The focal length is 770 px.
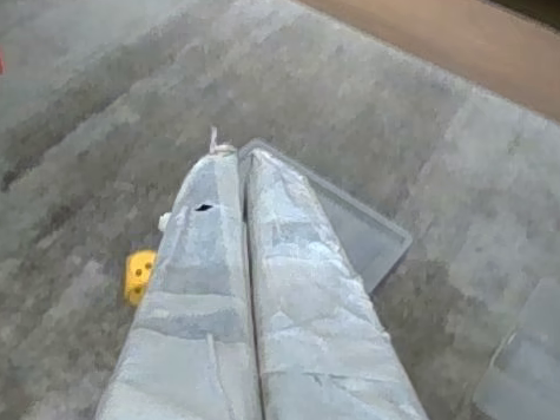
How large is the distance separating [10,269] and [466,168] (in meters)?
0.694

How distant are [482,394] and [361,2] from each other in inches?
33.54

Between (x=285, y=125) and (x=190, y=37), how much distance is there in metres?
0.254

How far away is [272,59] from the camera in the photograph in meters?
1.284

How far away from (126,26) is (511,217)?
67.7 cm

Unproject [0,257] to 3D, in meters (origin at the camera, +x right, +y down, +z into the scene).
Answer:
(-0.336, 0.058, 0.873)

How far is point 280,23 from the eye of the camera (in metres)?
1.372

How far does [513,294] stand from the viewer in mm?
1039

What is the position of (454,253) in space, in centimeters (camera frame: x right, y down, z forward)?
(22.8, 5.8, 106.5)

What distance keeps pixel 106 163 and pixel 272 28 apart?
47.2 cm

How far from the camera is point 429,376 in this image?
2.988 feet

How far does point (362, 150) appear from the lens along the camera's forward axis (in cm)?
117.3

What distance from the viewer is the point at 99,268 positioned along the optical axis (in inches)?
35.39

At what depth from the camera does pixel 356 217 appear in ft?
3.477

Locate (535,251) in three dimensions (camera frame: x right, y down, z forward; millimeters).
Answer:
(344, 58, 1104)

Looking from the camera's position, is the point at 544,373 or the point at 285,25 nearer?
the point at 544,373

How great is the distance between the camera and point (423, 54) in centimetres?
140.8

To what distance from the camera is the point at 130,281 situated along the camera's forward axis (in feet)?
2.757

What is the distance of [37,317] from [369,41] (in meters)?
0.822
